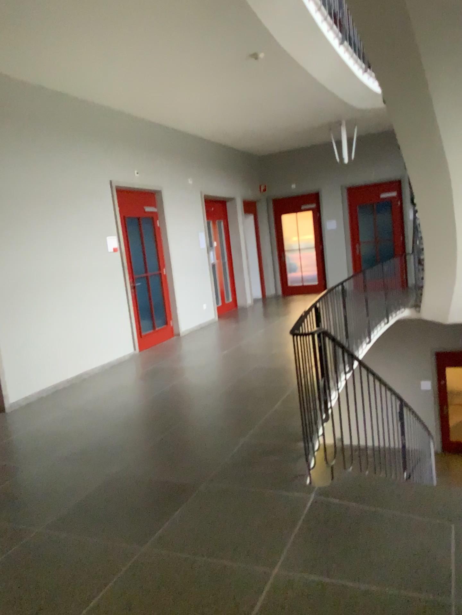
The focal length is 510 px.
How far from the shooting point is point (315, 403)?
361 cm

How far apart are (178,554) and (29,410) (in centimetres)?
314

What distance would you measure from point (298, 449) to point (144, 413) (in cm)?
164

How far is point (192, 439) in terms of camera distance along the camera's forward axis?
151 inches

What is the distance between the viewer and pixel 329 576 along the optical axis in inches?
83.6

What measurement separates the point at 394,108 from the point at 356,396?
234 cm

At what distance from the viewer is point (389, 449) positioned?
4078 mm

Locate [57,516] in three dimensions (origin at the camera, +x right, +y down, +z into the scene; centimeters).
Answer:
(-98, 122, 287)

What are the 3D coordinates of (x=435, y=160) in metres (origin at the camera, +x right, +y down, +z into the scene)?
(1.76, -1.20, 4.33)

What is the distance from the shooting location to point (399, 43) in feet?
11.3

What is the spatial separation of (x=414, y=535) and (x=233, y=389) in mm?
2775

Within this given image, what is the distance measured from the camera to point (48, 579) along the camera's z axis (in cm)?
231

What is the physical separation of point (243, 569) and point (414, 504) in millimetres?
977

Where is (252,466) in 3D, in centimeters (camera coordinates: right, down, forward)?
(15, 108, 329)

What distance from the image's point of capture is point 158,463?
136 inches

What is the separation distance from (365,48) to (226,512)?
3.20 metres

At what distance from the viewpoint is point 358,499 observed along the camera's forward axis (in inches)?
107

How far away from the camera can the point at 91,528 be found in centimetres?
269
